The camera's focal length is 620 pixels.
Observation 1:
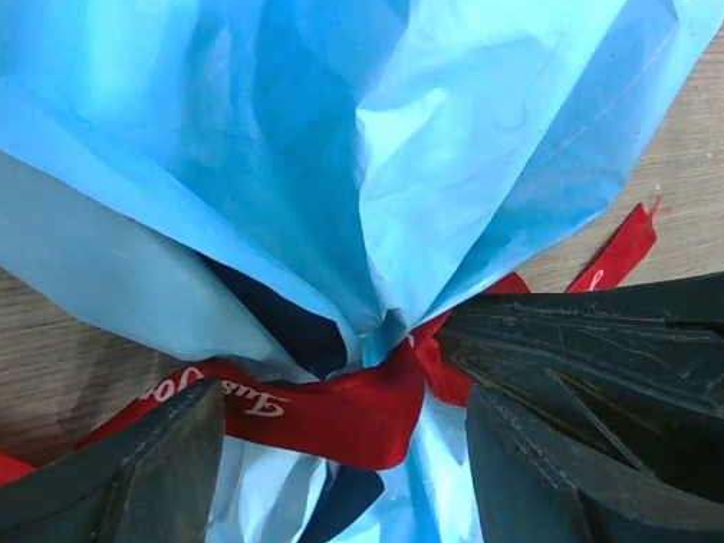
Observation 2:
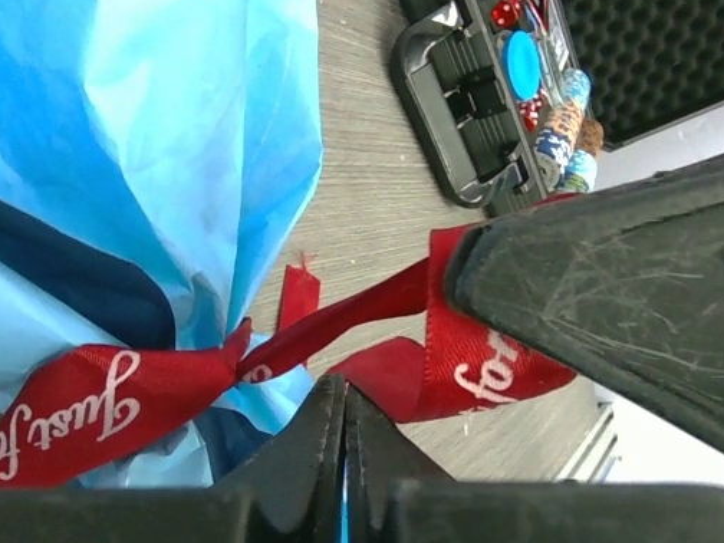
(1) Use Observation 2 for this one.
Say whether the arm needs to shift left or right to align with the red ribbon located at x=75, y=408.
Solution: Left.
